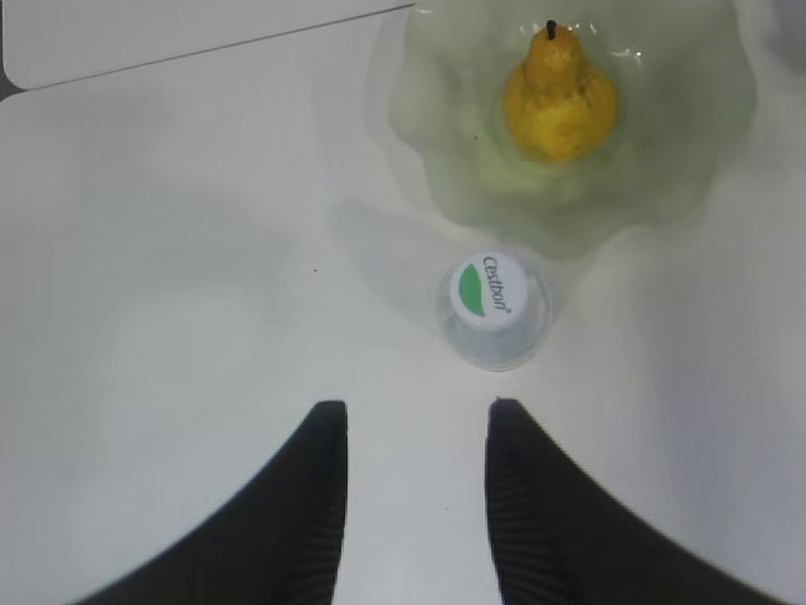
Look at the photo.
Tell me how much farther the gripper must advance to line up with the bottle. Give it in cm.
12.4 centimeters
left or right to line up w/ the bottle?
right
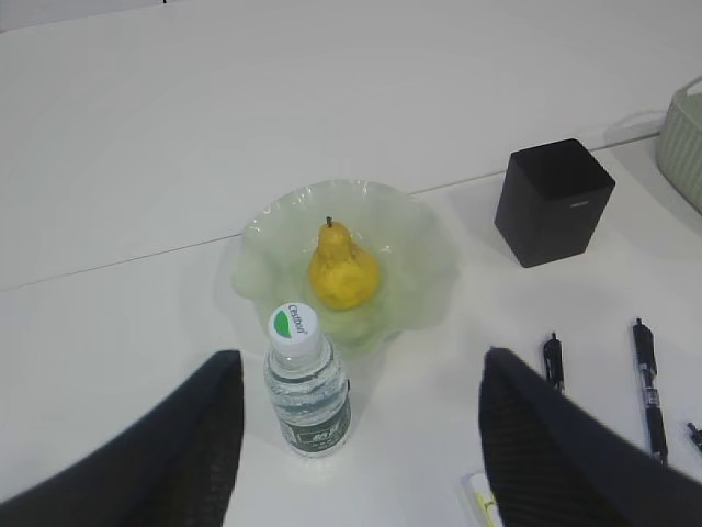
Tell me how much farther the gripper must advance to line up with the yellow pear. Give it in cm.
36.6 centimeters
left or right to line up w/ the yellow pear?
left
